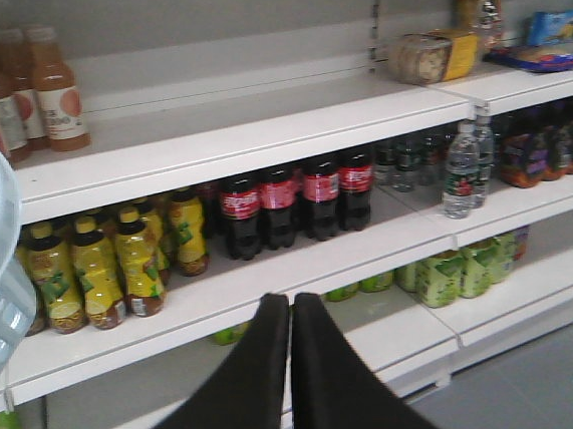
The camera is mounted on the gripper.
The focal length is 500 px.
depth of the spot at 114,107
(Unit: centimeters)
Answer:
It's about 100.7 cm away.
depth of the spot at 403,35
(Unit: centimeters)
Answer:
It's about 123.3 cm away.
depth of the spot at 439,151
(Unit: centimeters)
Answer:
It's about 128.0 cm away.
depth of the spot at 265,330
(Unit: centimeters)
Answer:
It's about 9.7 cm away.
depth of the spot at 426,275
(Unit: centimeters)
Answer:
It's about 122.4 cm away.
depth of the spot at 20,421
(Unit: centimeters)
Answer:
It's about 102.1 cm away.
